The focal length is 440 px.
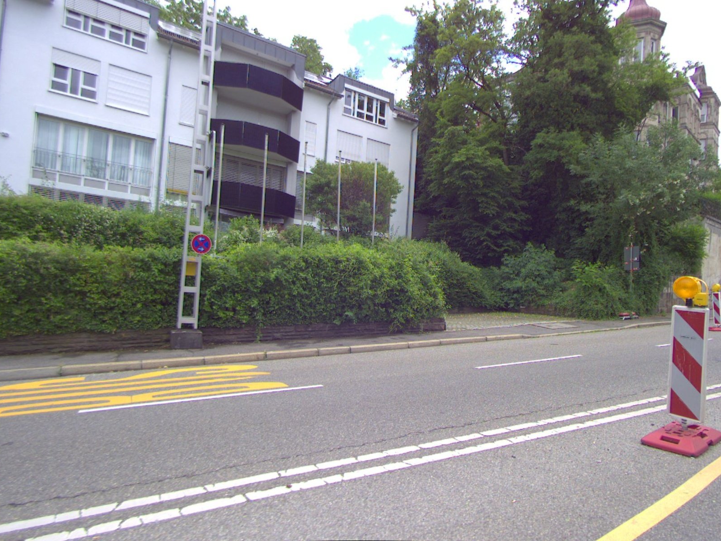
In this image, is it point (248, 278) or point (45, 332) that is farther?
point (248, 278)

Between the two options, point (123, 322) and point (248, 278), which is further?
point (248, 278)

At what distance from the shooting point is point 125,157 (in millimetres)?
20475

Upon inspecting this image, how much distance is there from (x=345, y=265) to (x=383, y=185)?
8525mm

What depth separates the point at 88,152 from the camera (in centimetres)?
1998

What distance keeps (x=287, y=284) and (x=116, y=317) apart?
3820mm

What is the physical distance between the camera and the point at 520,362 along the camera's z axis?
322 inches

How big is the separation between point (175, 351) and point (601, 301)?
16288mm

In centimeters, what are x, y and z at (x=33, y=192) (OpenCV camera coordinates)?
(-1139, -261, 1557)

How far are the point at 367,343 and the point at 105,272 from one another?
5.83m

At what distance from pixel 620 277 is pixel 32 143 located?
26.4 m

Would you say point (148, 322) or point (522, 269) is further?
point (522, 269)

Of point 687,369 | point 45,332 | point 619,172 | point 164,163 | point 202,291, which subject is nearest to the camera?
point 687,369

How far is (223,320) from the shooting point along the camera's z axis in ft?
34.3

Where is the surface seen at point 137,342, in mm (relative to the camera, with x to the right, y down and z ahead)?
(-4825, 1505, 9633)

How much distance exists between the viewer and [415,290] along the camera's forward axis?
1290cm

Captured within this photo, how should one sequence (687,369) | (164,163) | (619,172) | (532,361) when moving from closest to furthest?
(687,369) → (532,361) → (619,172) → (164,163)

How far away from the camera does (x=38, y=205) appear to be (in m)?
13.7

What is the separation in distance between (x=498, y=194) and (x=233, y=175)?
14.8 meters

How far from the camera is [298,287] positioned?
11131 millimetres

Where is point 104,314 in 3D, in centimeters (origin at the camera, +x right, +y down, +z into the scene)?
(-538, 89, 939)

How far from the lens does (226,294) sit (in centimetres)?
1050

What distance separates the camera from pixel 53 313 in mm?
8924
